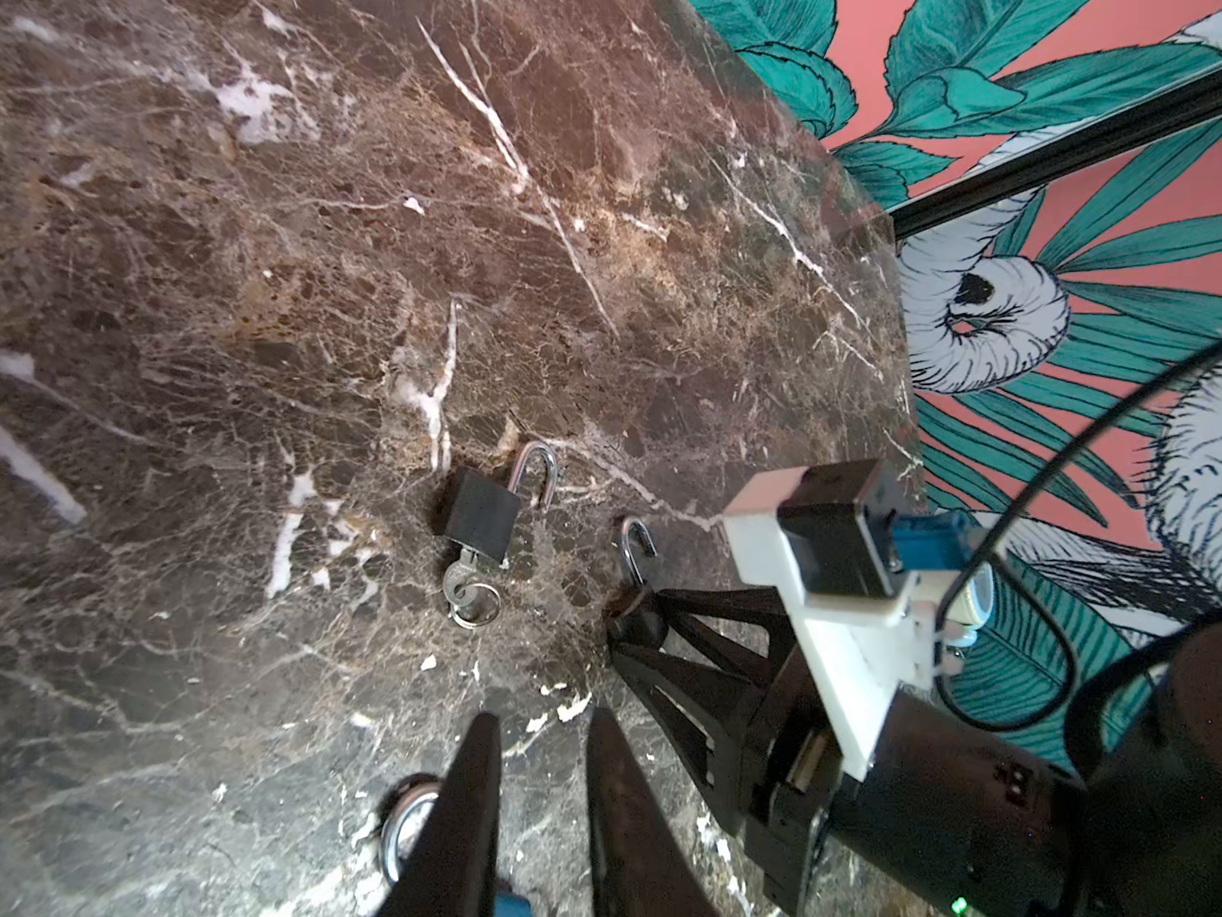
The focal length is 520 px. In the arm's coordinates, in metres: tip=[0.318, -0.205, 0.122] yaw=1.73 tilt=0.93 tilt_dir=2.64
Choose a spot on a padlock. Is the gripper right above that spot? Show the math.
Padlock: pixel (478, 510)
Going straight down, the gripper lands at: (329, 659)
Error right in the image ≈ 0.049 m
Error up in the image ≈ 0.049 m
Image right, in the arm's axes = (cos(yaw), sin(yaw)) = (cos(1.73), sin(1.73)) = (-0.159, 0.987)
Image up, in the arm's axes = (-sin(yaw), cos(yaw)) = (-0.987, -0.159)
Move = error right × image right + error up × image up = 0.049 × (-0.159, 0.987) + 0.049 × (-0.987, -0.159) = (-0.056, 0.041) m
Target = tip + move = (0.318, -0.205) + (-0.056, 0.041) = (0.262, -0.164) m
Distance to move = √((-0.056)² + 0.041²) = 0.069 m
Lined up (within 0.02 m)? 0.069 ≥ 0.02, so no
